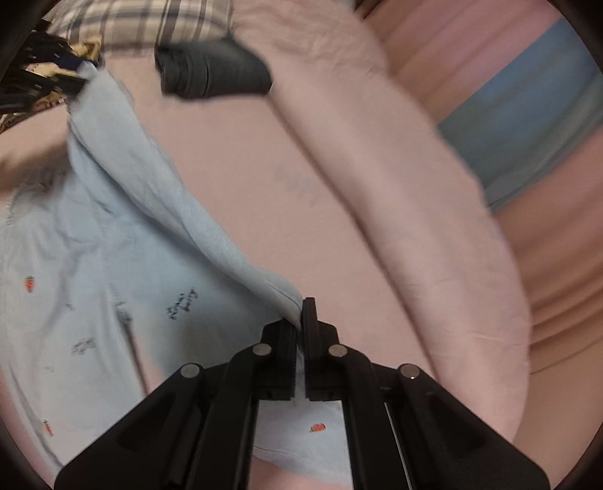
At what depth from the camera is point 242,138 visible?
0.342 meters

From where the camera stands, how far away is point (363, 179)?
344 millimetres

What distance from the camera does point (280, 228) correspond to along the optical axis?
296 millimetres

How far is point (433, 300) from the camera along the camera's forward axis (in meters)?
0.301

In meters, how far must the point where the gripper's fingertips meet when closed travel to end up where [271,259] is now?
0.147

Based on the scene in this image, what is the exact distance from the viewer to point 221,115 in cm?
34.3

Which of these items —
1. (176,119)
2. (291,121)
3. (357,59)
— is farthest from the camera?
(357,59)

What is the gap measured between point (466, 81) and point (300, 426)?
4.470 ft

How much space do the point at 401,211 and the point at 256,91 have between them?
1.261 ft

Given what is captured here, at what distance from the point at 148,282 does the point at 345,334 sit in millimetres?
234

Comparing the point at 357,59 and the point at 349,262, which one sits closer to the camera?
the point at 349,262

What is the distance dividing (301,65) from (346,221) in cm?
45.0

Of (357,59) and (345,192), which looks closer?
(345,192)

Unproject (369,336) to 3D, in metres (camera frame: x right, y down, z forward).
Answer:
(0.091, 0.121, 0.286)

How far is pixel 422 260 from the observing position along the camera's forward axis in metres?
0.316

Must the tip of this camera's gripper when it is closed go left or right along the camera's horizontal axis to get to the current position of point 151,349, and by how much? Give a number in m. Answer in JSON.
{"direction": "left", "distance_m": 0.143}

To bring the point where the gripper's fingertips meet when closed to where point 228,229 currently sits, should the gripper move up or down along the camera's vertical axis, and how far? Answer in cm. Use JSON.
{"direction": "up", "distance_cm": 5.5}

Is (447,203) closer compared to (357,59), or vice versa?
(447,203)

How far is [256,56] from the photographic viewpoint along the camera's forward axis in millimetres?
384

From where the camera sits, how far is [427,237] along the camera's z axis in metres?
0.327

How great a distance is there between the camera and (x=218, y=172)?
0.943 ft

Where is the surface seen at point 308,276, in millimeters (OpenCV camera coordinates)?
(8, 37, 285)

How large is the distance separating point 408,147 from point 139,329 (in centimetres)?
65.6

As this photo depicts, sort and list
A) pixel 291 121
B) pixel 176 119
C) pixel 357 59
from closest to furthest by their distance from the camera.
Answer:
pixel 176 119 < pixel 291 121 < pixel 357 59

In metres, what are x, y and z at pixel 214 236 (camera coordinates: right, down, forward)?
(-0.054, -0.006, 0.137)

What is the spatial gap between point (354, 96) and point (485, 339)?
26.00 inches

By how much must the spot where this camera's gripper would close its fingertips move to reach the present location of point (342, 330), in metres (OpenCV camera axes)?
(0.050, 0.068, 0.143)
